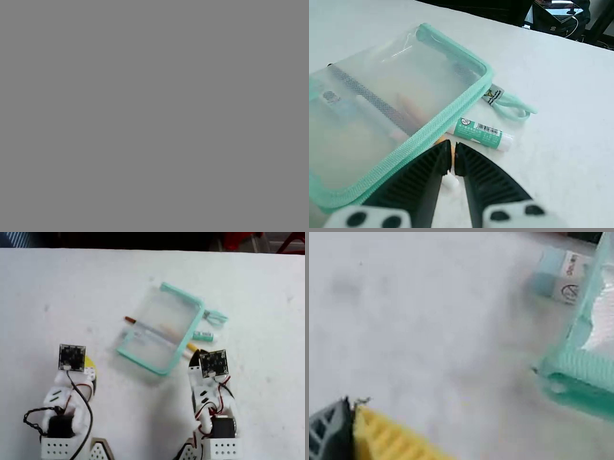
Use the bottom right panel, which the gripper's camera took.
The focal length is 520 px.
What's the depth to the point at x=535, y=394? 21.4 centimetres
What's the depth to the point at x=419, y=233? 26.1 centimetres
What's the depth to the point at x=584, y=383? 18.0 centimetres
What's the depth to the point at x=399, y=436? 12.1 centimetres
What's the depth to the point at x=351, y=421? 13.2 centimetres
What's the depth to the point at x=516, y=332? 22.9 centimetres
